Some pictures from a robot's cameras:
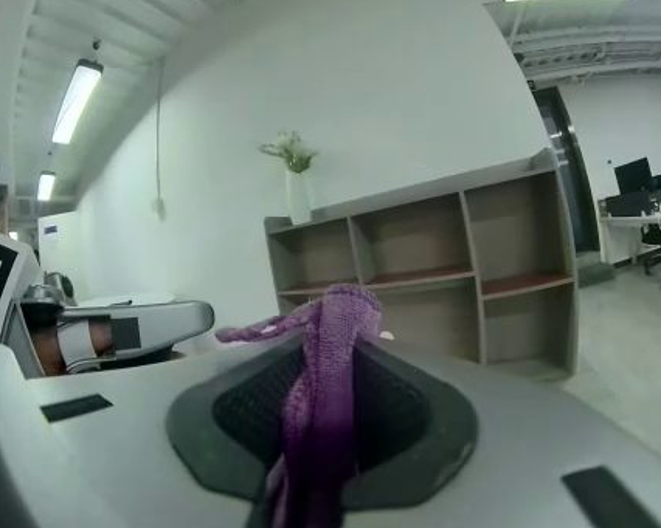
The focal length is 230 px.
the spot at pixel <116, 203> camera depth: 1.648m
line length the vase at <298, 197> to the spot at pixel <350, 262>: 0.282m
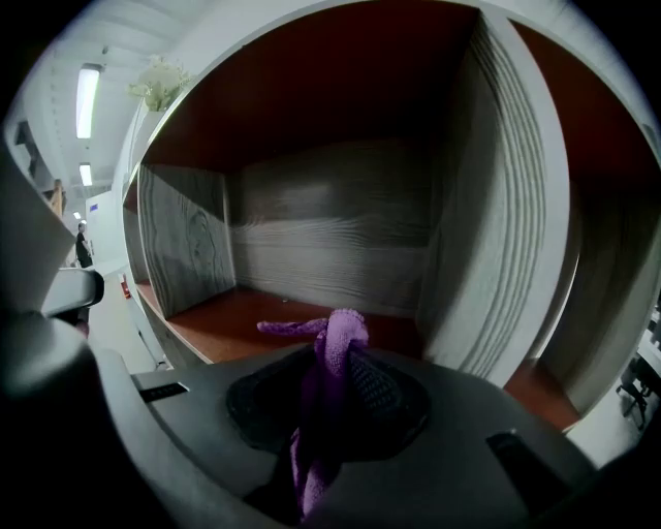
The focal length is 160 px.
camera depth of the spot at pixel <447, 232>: 0.096m
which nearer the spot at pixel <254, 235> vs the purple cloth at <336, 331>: the purple cloth at <336, 331>
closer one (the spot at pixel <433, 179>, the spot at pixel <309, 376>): the spot at pixel <309, 376>
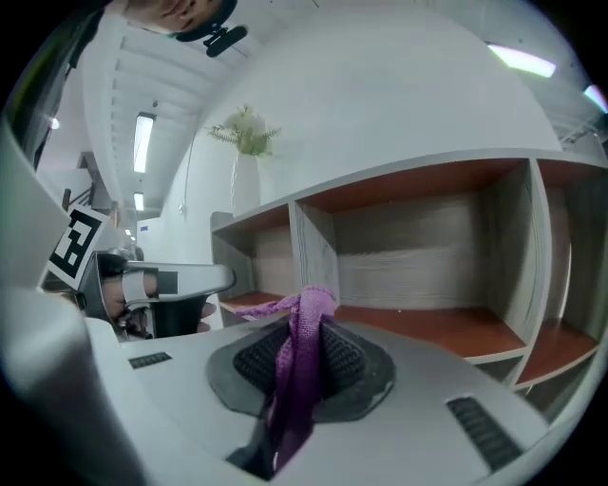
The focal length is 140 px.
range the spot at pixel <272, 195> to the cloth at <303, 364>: 0.415m
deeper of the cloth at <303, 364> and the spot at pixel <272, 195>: the spot at pixel <272, 195>
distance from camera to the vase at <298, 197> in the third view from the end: 0.728m
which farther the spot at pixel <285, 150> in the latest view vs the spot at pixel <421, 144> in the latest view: the spot at pixel <285, 150> in the latest view
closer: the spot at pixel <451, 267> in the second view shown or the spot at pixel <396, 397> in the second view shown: the spot at pixel <396, 397> in the second view shown
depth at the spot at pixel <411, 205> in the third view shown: 0.219m
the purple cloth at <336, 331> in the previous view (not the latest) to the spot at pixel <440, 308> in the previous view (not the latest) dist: 0.078m
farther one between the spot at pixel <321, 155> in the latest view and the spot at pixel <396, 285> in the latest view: the spot at pixel <321, 155> in the latest view
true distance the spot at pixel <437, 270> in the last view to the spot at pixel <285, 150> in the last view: 0.472m
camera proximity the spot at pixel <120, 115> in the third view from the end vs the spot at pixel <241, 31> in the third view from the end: the spot at pixel <241, 31> in the third view from the end
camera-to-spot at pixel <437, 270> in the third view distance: 0.196m
